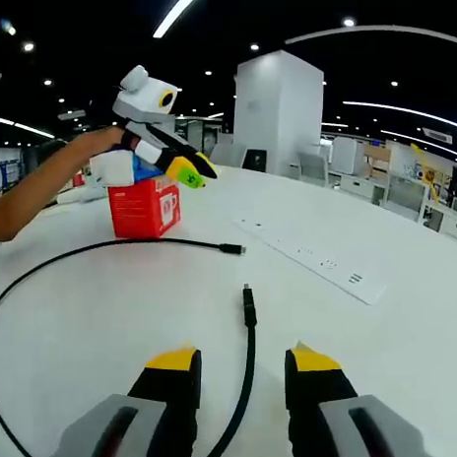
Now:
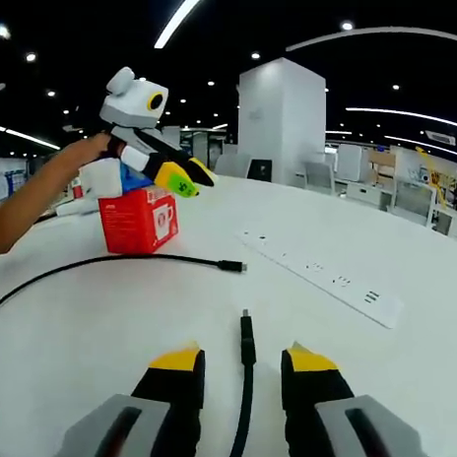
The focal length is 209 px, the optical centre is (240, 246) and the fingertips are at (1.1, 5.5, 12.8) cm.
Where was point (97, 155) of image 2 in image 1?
[109, 147]
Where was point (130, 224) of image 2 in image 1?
[139, 210]
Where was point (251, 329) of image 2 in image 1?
[252, 298]
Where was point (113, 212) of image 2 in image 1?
[123, 199]
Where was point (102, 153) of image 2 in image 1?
[115, 145]
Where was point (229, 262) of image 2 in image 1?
[230, 245]
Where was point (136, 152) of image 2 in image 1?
[150, 146]
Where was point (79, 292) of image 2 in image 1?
[88, 276]
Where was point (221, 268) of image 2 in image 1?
[222, 250]
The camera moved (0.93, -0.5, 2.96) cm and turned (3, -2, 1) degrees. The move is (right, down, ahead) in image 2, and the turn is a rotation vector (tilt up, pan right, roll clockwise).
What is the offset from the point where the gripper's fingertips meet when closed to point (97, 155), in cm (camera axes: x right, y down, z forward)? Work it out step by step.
Same point in image 1: (109, 147)
Lens distortion: too large to triangulate
Depth ≈ 19.9 cm
Right of the camera ≈ -18.1 cm
Down from the camera ≈ -11.6 cm
Offset = (right, down, depth) - fingertips = (-18.1, -11.6, 19.9) - (1.1, 5.5, 12.8) = (-19.2, -17.1, 7.1) cm
Between the fingers? no
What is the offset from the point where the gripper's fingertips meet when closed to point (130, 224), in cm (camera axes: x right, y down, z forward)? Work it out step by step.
Same point in image 1: (139, 210)
Lens distortion: too large to triangulate
Depth ≈ 25.3 cm
Right of the camera ≈ -14.8 cm
Down from the camera ≈ -3.0 cm
Offset = (right, down, depth) - fingertips = (-14.8, -3.0, 25.3) - (1.1, 5.5, 12.8) = (-15.9, -8.5, 12.5) cm
Between the fingers? no
